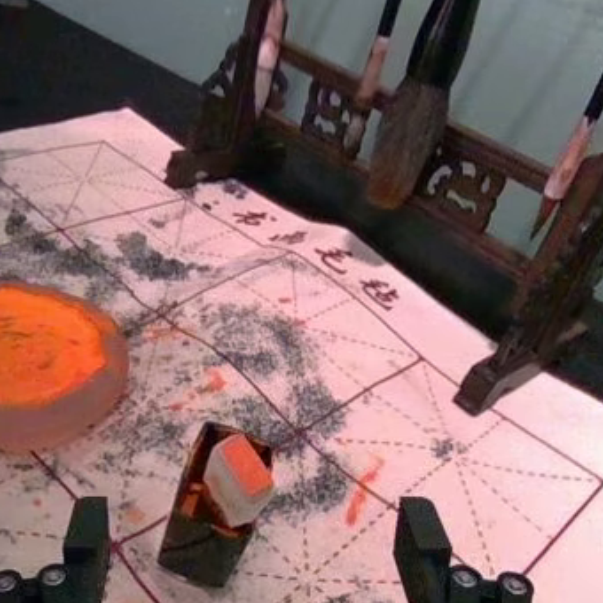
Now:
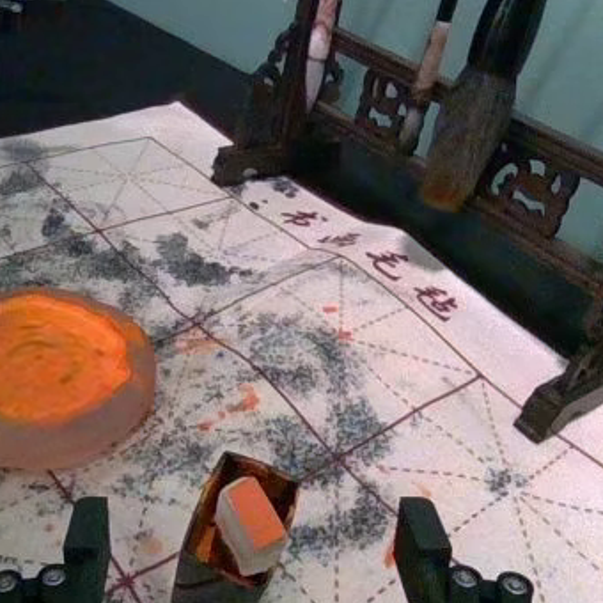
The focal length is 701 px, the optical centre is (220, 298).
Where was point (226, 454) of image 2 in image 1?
[207, 424]
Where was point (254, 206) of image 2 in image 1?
[207, 207]
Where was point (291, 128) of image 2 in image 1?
[240, 134]
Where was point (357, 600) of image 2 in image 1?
[324, 555]
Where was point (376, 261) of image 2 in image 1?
[324, 256]
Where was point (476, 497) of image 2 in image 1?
[423, 463]
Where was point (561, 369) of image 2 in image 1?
[492, 351]
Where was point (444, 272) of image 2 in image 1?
[384, 266]
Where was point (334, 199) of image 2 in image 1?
[281, 200]
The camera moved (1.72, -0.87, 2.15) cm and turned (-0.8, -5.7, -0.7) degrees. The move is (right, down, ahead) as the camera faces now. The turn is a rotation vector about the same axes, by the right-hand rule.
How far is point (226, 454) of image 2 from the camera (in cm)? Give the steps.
In image 1: (207, 424)
Lens distortion: small
Corrected for the turn = (207, 424) rotated by (0.8, 5.7, 0.7) degrees = (275, 415)
Parallax in x = 275 - 226 = 49 px
Pixels from centre = 275 - 220 = 55 px
Depth = (focal length * move right - pixels from centre * move ahead) / parallax = (701 * 1.72 - 55 * 2.15) / 49 = (1205.72 - 118.25) / 49 = 1087.47 / 49 = 22.2 cm
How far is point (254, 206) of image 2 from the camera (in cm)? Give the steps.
In image 1: (207, 207)
Lens distortion: small
Corrected for the turn = (207, 207) rotated by (0.8, 5.7, 0.7) degrees = (278, 197)
Parallax in x = 278 - 254 = 24 px
Pixels from centre = 278 - 220 = 58 px
Depth = (focal length * move right - pixels from centre * move ahead) / parallax = (701 * 1.72 - 58 * 2.15) / 24 = (1205.72 - 124.7) / 24 = 1081.02 / 24 = 45.0 cm
